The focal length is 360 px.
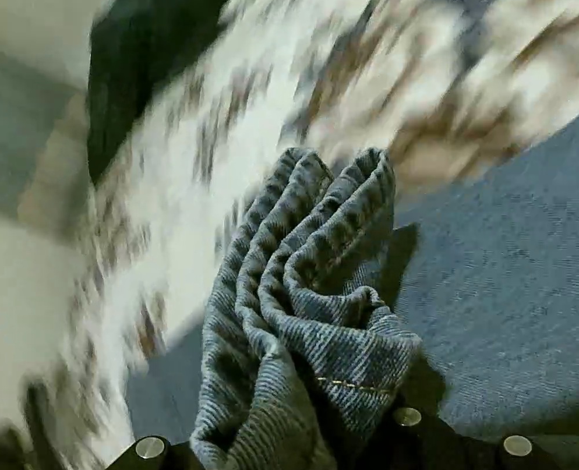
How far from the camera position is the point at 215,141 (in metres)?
0.57

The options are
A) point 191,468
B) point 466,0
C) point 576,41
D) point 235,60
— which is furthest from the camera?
point 235,60

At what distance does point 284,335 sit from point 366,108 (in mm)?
289

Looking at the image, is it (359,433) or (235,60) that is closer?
(359,433)

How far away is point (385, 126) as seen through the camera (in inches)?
11.87

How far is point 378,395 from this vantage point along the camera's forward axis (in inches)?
3.08

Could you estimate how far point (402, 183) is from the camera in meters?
0.27

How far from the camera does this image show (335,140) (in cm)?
34.7

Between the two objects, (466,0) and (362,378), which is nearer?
(362,378)

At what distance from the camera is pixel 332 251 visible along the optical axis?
0.365 ft

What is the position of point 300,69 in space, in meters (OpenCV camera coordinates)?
(0.010, -0.223, 0.448)

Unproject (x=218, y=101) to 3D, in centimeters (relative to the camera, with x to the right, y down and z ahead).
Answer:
(-13.8, -25.1, 63.9)

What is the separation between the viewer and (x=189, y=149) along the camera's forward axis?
655mm

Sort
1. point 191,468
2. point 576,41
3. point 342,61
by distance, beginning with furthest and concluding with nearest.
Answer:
point 342,61
point 576,41
point 191,468

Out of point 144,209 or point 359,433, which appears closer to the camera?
point 359,433

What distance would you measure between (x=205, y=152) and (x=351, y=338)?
557mm

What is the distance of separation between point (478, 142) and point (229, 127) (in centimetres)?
40.6

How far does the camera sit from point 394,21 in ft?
1.10

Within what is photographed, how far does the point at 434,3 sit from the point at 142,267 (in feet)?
2.06

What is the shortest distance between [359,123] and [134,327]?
508 millimetres

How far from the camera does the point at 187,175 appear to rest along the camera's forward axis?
2.009 feet

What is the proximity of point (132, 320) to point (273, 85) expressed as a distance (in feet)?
1.54

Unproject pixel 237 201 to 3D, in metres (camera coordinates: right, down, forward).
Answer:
(-0.065, -0.042, 0.447)
